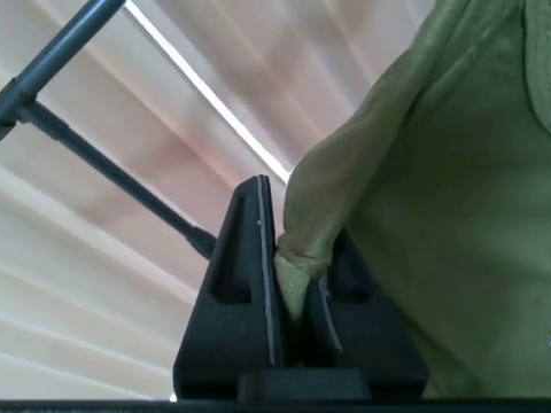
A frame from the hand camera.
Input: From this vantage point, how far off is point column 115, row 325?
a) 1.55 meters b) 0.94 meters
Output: b)
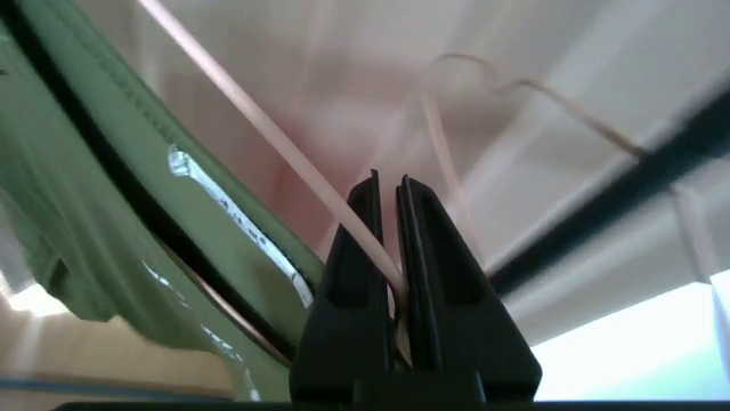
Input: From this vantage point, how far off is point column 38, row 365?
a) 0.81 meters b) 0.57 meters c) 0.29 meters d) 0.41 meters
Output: a)
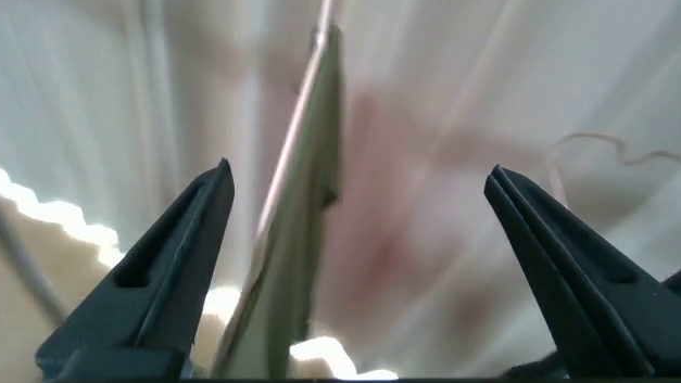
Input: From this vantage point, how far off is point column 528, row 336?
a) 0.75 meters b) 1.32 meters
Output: a)
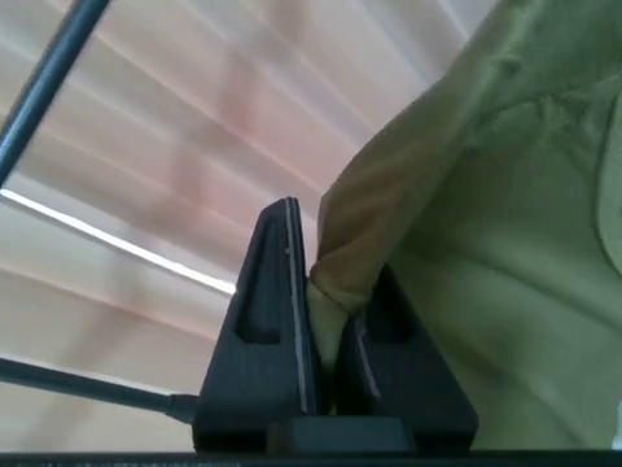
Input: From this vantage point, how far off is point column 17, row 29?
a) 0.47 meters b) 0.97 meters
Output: a)
